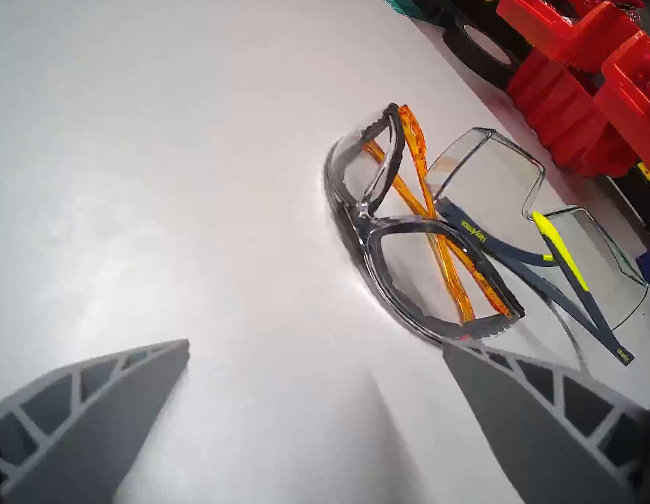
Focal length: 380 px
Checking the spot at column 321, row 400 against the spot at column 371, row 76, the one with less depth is the spot at column 321, row 400.
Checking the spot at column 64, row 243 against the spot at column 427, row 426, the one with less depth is the spot at column 64, row 243.
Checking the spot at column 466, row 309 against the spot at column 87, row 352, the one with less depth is the spot at column 87, row 352.
